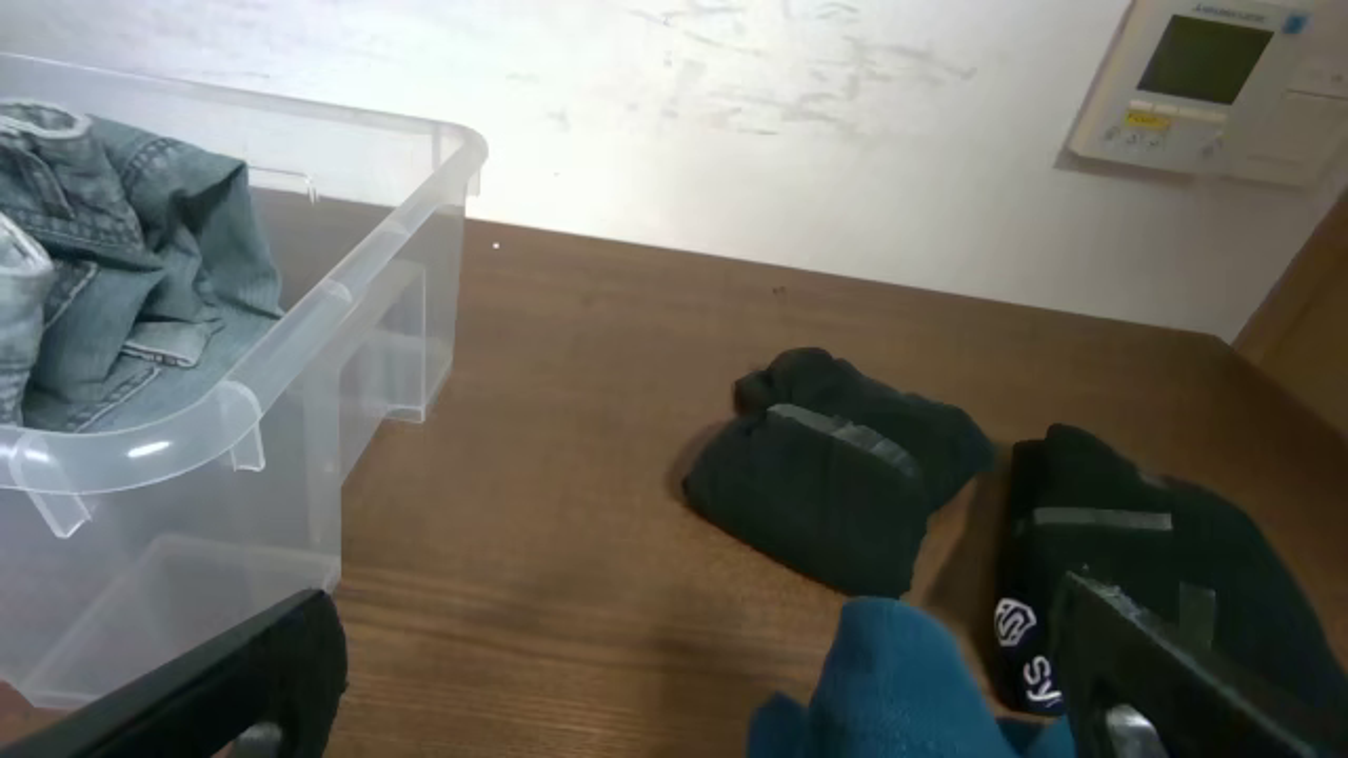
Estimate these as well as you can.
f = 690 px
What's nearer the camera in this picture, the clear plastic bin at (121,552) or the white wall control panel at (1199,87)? The clear plastic bin.
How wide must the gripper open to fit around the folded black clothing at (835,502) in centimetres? Roughly 10.7 cm.
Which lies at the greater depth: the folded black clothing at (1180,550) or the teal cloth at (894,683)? The folded black clothing.
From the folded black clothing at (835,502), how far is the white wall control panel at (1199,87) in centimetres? Roughly 49.1 cm.
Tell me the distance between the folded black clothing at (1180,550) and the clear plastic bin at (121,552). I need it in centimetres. Roughly 38.7 cm.
